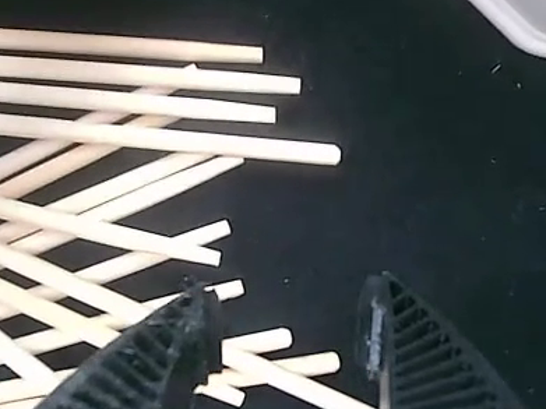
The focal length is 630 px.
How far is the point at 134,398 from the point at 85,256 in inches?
3.16

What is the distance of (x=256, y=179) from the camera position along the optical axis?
0.592 ft

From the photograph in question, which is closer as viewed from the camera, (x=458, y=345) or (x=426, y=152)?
(x=458, y=345)

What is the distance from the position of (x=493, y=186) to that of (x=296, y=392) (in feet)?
0.272

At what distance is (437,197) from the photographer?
0.185 m

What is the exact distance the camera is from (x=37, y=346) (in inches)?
6.48

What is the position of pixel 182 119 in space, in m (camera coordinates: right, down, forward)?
(-0.026, -0.024, 0.180)

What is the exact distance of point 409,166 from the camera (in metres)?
0.185

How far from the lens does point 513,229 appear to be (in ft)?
0.610

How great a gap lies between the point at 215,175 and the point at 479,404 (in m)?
0.102

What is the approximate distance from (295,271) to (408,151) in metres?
0.049

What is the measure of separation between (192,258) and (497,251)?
8.8 cm

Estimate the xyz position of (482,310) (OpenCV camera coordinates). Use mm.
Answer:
(60, 30, 182)

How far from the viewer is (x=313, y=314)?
177mm

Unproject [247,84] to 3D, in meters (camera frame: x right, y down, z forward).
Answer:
(-0.007, -0.034, 0.182)

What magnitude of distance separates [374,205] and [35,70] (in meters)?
0.102

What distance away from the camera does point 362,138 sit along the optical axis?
185 millimetres

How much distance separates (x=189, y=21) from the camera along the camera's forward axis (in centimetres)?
18.5

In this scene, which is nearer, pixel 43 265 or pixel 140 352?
pixel 140 352

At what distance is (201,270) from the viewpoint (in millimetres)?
175

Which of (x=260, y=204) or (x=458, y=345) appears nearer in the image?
(x=458, y=345)
